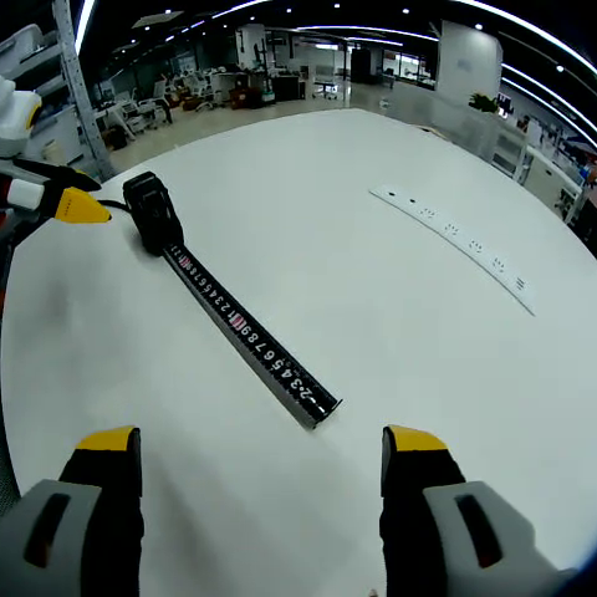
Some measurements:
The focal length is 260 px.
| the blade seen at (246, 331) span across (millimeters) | 26 |
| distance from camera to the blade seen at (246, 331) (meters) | 0.203 |
